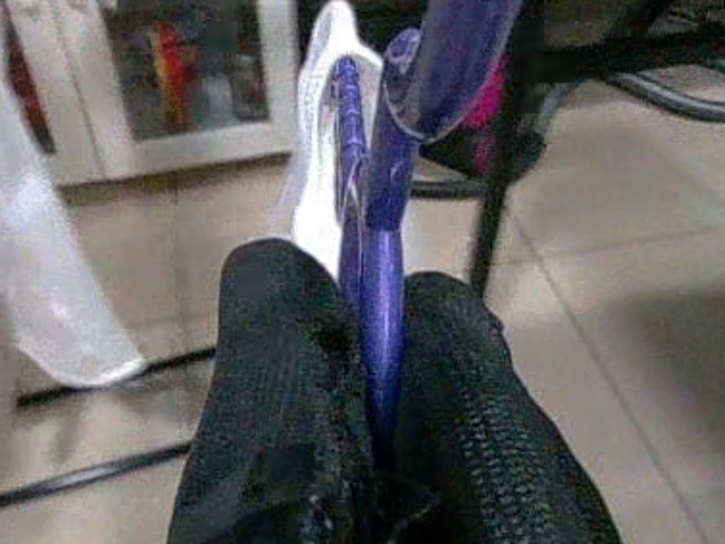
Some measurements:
Query: In this picture, how far from the camera is point (125, 337)?
Result: 70.7 cm
Query: Could you tell me how far apart point (102, 337) and point (583, 304) really are?
Result: 68.5 cm
Query: Point (195, 72) further away than point (233, 371)? True or false?
Result: true
Query: Say the depth of point (174, 339).
Result: 106.1 cm
Query: What is the distance between the camera and point (102, 337)?
Result: 69.5 cm
Query: How far is point (583, 304) beyond point (445, 485) as seen from the camera?
Result: 104.8 cm
